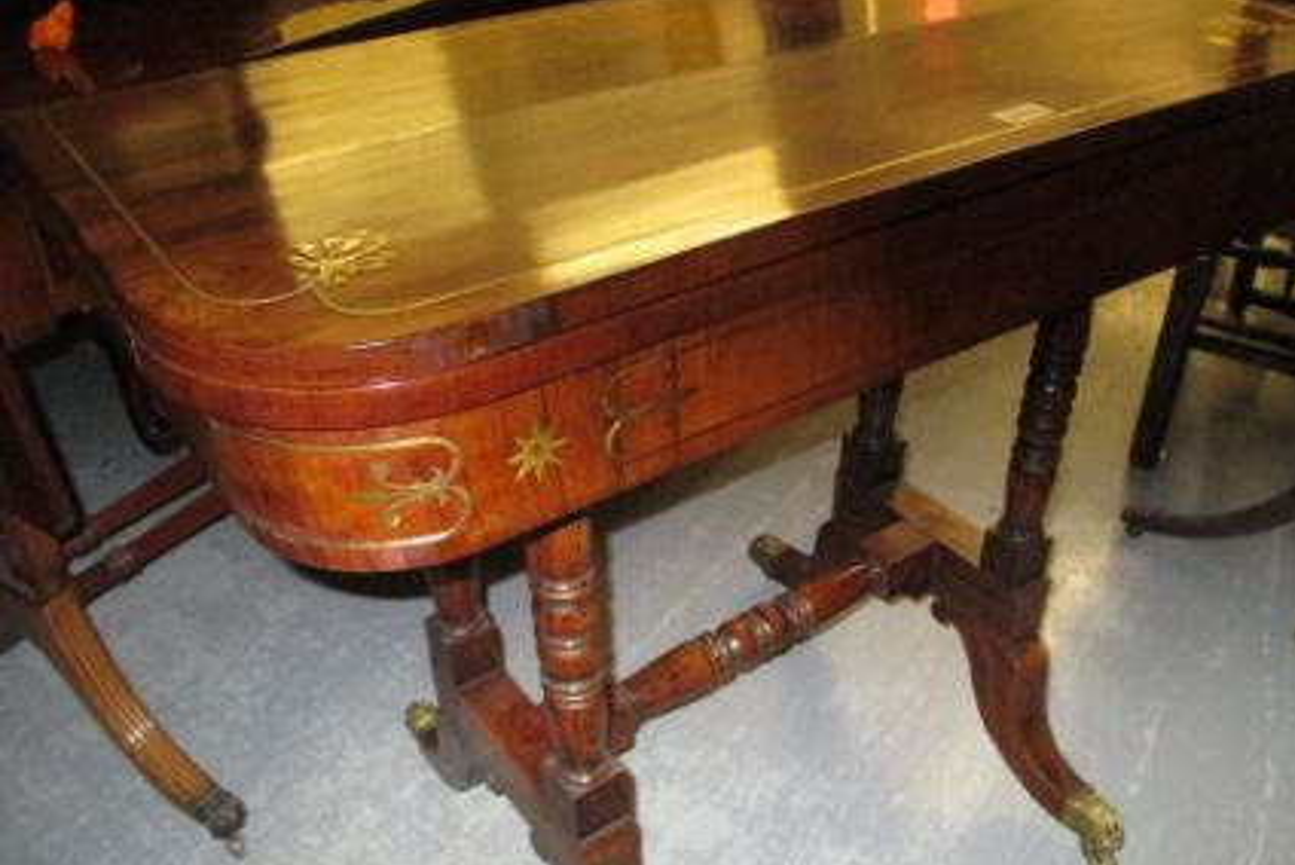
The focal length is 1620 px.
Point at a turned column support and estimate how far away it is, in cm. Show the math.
Pixel: (1036, 447)
Endpoints: (1009, 585), (1070, 310)
Size in pixels = √((1070 - 1009)² + (585 - 310)²) = 282 px
Physical size ≈ 27.0 cm
Depth = focal length × physical size / size in pixels = 1620 × 27.0 / 282 = 155.1 cm
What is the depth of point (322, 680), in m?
1.910
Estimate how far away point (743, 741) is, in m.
1.820
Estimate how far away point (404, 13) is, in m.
1.769
